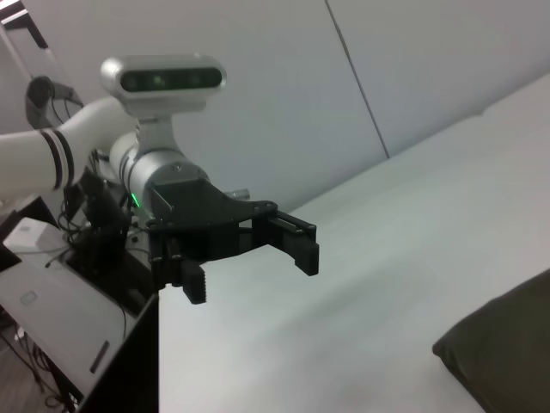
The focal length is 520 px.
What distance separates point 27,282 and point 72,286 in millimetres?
139

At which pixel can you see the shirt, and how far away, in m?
(506, 353), 0.387 m

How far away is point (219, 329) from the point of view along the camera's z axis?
2.032ft

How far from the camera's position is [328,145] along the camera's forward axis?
853mm

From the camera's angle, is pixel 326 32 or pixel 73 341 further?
pixel 73 341

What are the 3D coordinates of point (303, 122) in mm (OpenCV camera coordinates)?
(39, -137, 830)

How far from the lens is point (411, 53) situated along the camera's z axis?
830mm

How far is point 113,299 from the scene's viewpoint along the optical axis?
1.860 meters

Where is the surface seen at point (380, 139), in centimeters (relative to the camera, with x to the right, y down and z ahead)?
(16.8, -11.5, 87.0)

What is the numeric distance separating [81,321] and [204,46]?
1.350 metres

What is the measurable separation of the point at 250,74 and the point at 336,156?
0.641 ft

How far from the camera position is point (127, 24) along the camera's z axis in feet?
2.403

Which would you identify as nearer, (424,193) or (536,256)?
(536,256)

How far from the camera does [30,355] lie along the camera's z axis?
2.024 metres

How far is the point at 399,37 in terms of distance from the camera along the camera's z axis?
81.7 cm

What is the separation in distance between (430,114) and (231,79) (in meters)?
0.337

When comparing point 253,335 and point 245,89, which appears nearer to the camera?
point 253,335

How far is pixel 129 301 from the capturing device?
1901mm
